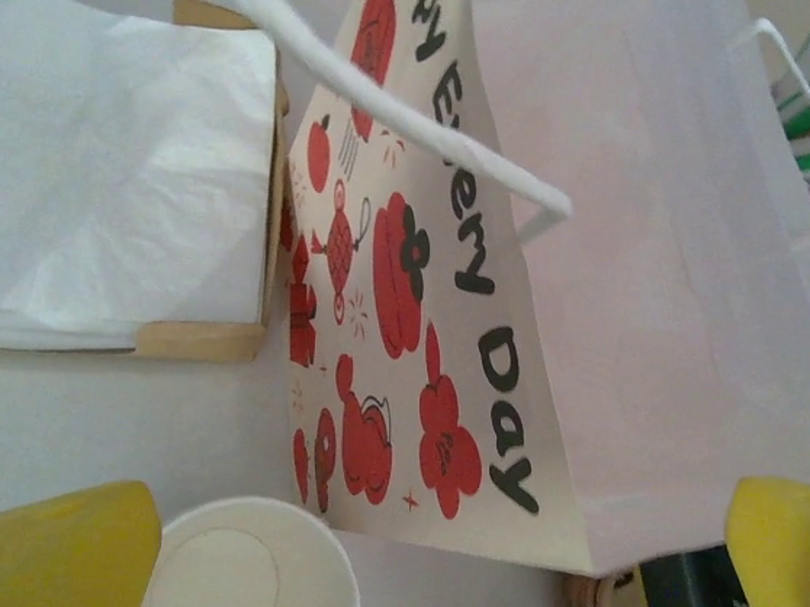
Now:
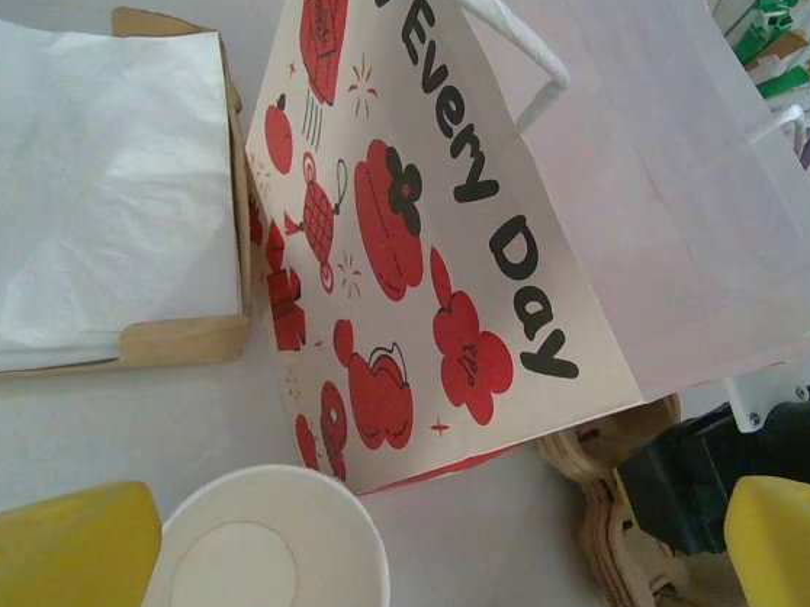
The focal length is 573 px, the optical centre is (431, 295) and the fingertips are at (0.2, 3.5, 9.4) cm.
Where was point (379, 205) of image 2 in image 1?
[391, 257]
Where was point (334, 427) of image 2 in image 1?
[325, 455]
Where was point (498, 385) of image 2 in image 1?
[466, 486]
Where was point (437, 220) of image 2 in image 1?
[438, 295]
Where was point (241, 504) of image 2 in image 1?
[237, 517]
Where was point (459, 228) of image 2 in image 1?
[455, 313]
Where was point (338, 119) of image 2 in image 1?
[370, 158]
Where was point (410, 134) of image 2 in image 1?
[426, 199]
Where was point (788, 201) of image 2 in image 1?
out of view
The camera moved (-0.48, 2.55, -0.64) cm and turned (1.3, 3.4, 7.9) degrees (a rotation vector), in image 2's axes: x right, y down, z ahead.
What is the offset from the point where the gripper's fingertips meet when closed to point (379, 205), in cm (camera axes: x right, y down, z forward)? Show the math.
In image 1: (391, 257)
Lens distortion: small
Corrected for the turn = (391, 257) rotated by (-1.3, -3.4, -7.9) degrees = (353, 278)
Disparity in y = 278 - 205 = 73 px
Pixels from centre = 278 - 295 = -17 px
Depth = (focal length * move down - pixels from centre * move ahead) / disparity = (573 * 2.55 - (-17) * (-0.64)) / 73 = (1461.15 - 10.88) / 73 = 1450.27 / 73 = 19.9 cm
Right of the camera = (x - centre x) * depth / focal length = (379 - 431) * 19.9 / 573 = -1.8 cm
Down from the camera = (y - centre y) * depth / focal length = (205 - 295) * 19.9 / 573 = -3.1 cm
From the fingertips = (right, down, depth) - fingertips = (-1.8, -3.1, 19.9) - (0.2, 3.5, 9.4) = (-2.0, -6.6, 10.5) cm
If I closed now, would that point be between the fingertips? no
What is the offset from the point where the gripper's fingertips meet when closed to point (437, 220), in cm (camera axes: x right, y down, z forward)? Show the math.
In image 1: (438, 295)
Lens distortion: small
Corrected for the turn = (438, 295) rotated by (-1.3, -3.4, -7.9) degrees = (405, 309)
Disparity in y = 309 - 220 = 89 px
Pixels from centre = 309 - 295 = 14 px
Depth = (focal length * move down - pixels from centre * move ahead) / disparity = (573 * 2.55 - 14 * (-0.64)) / 89 = (1461.15 - (-8.96)) / 89 = 1470.11 / 89 = 16.5 cm
Right of the camera = (x - centre x) * depth / focal length = (437 - 431) * 16.5 / 573 = 0.2 cm
Down from the camera = (y - centre y) * depth / focal length = (220 - 295) * 16.5 / 573 = -2.2 cm
From the fingertips = (right, down, depth) - fingertips = (0.2, -2.2, 16.5) - (0.2, 3.5, 9.4) = (0.0, -5.7, 7.1) cm
If I closed now, would that point be between the fingertips? no
